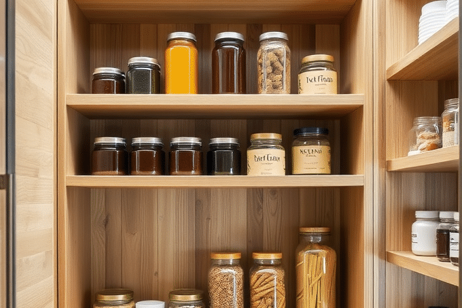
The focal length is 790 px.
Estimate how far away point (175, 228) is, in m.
2.287
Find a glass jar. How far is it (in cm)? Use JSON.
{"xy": [315, 283], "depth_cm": 215.5}
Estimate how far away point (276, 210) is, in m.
2.294
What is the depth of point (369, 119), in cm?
203.9
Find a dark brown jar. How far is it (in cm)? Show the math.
Location: (229, 64)
Endpoints: (227, 93), (229, 31)
Apparent size = √((229 − 227)² + (93 − 31)²) = 62 px
True size ≈ 16.4 cm
Depth = focal length × true size ÷ apparent size = 790 × 16.4 ÷ 62 = 209.0 cm
